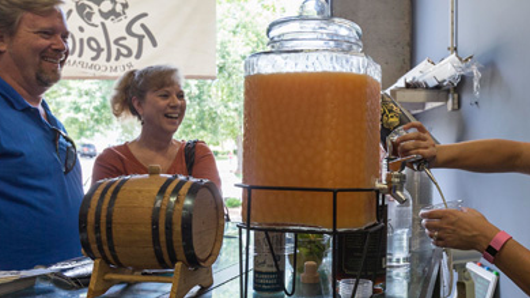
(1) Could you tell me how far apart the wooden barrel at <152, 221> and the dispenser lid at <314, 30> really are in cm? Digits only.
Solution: 42.5
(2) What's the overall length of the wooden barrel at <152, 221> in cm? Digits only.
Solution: 24.8
